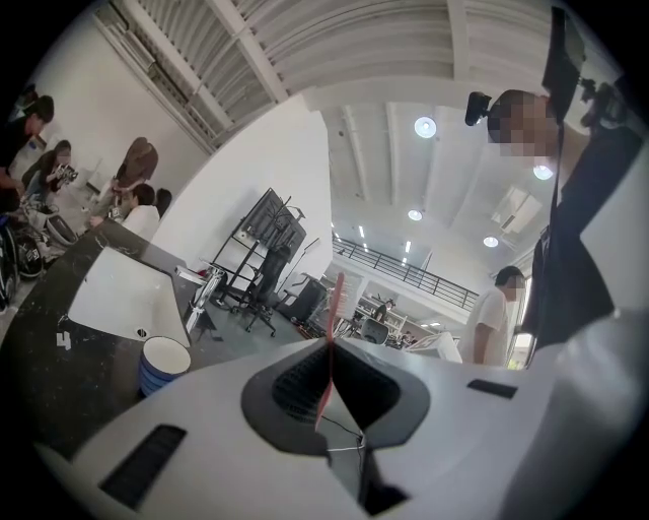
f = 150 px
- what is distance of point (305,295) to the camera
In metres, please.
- Close to 3.185 metres.
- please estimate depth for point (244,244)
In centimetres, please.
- Roughly 198.1 centimetres from the viewpoint.
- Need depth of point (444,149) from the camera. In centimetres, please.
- Depth: 341.4 centimetres.
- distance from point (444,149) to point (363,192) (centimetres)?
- I get 404.8 centimetres.
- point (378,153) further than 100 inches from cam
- Yes
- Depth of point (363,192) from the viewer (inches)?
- Close to 275.9 inches.
